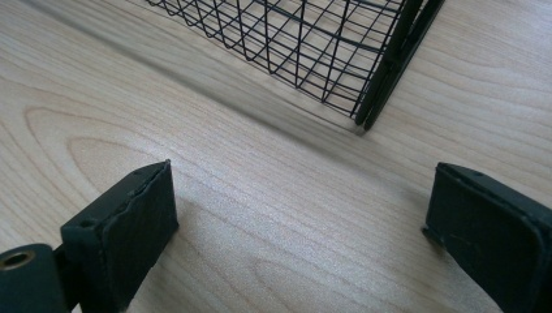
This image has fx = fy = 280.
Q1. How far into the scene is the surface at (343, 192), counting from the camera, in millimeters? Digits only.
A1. 123

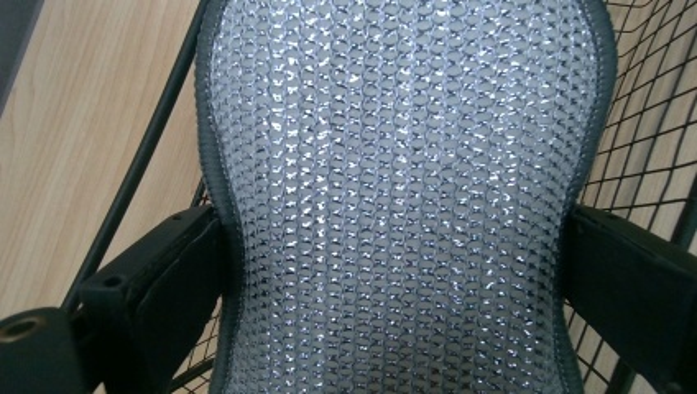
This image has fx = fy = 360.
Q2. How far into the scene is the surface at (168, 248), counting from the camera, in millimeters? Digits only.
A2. 67

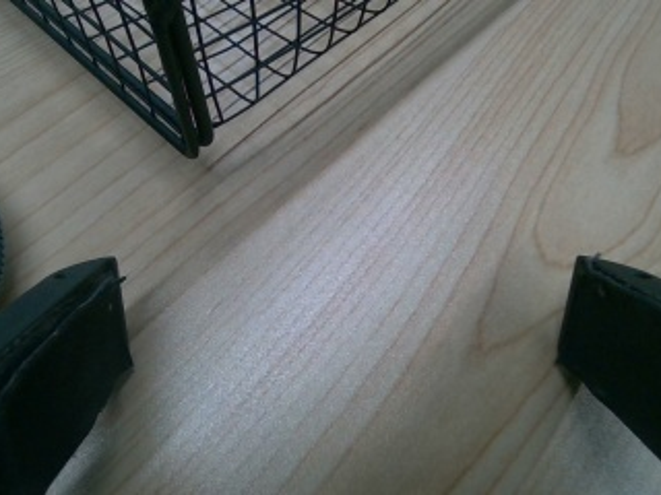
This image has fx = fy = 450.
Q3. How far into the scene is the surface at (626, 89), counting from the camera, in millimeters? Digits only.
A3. 136

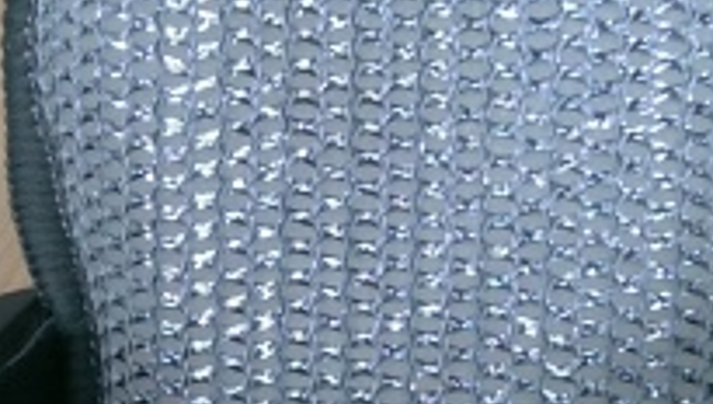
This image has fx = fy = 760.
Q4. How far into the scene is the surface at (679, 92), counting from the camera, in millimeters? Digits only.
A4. 76

